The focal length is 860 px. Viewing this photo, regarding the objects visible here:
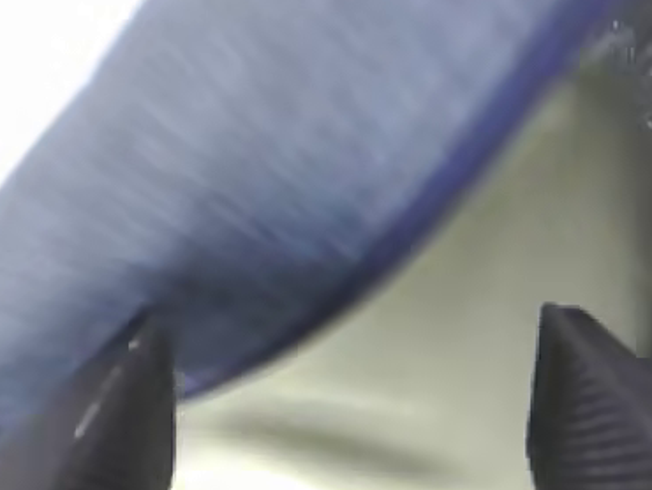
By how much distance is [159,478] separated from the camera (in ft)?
0.377

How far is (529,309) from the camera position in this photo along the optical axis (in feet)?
0.613

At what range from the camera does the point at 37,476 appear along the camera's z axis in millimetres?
81

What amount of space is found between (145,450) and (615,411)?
0.181 ft

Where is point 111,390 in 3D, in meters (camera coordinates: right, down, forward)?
(-0.023, 0.016, 0.096)

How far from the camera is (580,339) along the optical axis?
0.106 m

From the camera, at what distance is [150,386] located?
108 mm

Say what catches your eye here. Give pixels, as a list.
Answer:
- box (462, 374)

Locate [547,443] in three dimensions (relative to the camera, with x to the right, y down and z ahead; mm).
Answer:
(28, 25, 113)

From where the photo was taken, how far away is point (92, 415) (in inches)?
3.61

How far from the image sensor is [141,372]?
0.104 m

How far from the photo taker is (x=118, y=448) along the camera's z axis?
0.097 m
